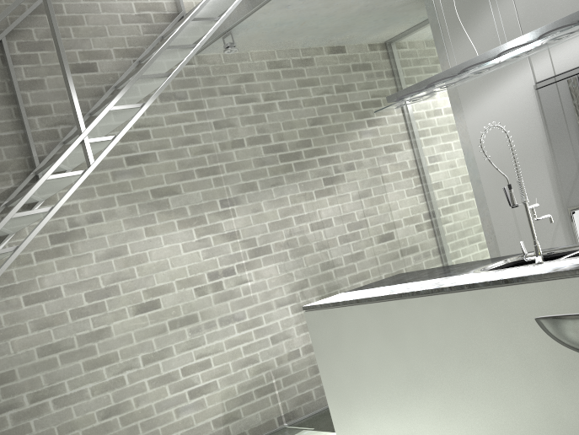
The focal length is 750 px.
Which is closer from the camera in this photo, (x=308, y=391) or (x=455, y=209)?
(x=308, y=391)

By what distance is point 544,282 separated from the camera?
3.29m

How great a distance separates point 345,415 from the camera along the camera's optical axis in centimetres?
459

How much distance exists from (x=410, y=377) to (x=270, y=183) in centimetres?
249

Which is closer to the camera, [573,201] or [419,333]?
[419,333]

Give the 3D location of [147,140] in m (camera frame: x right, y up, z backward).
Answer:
(-1.05, 0.57, -5.55)

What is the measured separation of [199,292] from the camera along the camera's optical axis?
5.57 m

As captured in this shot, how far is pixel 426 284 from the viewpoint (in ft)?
13.4

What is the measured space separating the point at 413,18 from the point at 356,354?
3.42 metres

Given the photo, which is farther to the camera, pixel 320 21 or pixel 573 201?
pixel 320 21

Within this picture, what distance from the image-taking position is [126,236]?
5313mm

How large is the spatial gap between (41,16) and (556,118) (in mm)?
3619

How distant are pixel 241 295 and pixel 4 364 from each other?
1820mm

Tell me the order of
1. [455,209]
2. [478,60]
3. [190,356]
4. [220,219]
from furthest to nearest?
[455,209], [220,219], [190,356], [478,60]

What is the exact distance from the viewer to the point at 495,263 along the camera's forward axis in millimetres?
4229

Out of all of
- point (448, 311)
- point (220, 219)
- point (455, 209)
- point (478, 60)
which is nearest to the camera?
point (448, 311)

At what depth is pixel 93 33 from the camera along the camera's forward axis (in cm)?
545

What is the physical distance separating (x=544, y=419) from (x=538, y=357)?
0.30 meters

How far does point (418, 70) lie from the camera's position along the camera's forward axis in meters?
6.94

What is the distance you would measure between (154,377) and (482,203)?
282 centimetres

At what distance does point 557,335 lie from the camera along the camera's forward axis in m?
2.56

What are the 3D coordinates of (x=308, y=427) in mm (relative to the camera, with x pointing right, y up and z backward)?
(146, -1588, -5573)

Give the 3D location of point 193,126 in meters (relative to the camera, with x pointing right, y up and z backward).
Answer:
(-0.74, 0.70, -5.80)
